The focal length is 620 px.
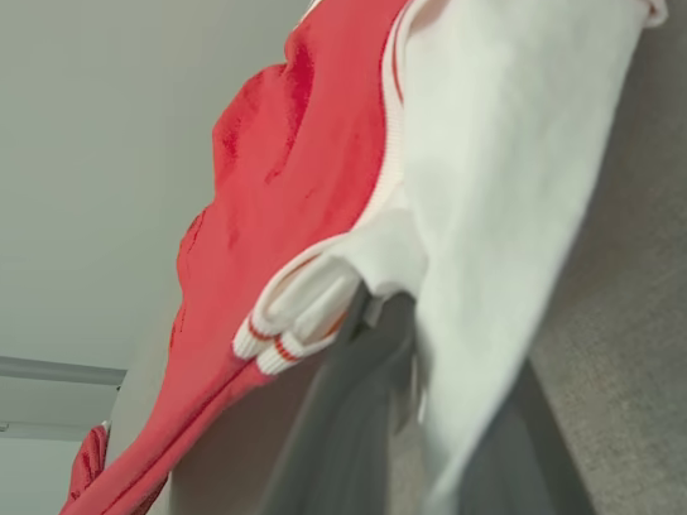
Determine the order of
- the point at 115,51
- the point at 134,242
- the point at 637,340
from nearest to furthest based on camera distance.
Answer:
the point at 637,340, the point at 115,51, the point at 134,242

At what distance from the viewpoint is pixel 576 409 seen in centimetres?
16.0

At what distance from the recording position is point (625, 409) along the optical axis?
0.483 ft

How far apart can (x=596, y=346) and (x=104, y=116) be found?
2.428 ft

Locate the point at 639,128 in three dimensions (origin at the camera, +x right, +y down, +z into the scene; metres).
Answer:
(0.080, -0.035, 0.158)

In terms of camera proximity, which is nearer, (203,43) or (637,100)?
(637,100)

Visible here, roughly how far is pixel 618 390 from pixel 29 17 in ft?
2.32

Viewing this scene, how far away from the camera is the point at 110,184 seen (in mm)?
866

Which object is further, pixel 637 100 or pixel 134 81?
pixel 134 81

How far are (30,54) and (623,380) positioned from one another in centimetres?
73.2

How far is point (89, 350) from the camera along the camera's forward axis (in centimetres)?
116.8

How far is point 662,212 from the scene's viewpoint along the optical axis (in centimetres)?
14.8

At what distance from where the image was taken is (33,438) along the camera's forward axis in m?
1.21

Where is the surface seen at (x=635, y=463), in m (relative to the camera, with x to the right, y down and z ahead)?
(0.068, 0.048, 0.143)

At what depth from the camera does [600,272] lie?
160 millimetres

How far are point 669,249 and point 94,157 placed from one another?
0.80 metres

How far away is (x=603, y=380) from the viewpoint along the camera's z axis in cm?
15.4

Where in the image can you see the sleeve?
(505, 124)
